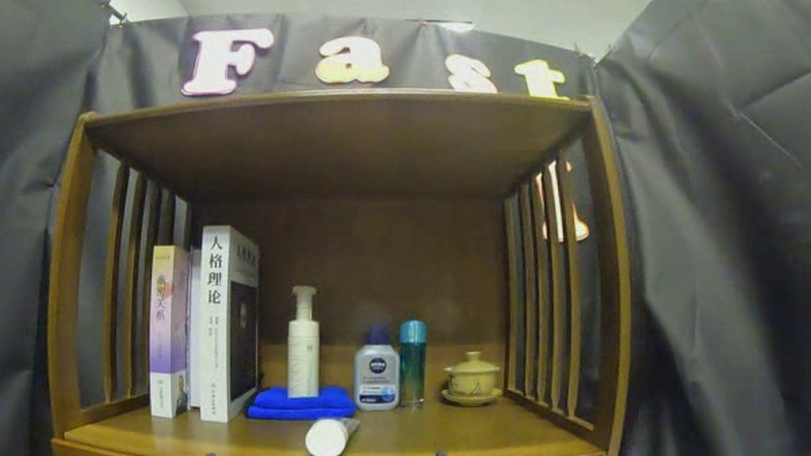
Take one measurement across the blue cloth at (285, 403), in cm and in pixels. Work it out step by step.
Physical size ≈ 13.1 cm
Endpoints: (249, 404), (352, 402)
Size in the image = √((352 − 249)² + (404 − 402)²) = 103 px
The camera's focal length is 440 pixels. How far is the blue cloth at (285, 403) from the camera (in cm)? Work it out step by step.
Depth = focal length × physical size / size in the image = 440 × 13.1 / 103 = 56.0 cm
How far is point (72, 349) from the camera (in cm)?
40.5
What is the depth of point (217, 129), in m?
0.465
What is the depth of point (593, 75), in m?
1.286
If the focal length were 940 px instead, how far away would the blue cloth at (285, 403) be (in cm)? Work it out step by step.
Depth = focal length × physical size / size in the image = 940 × 13.1 / 103 = 119.6 cm
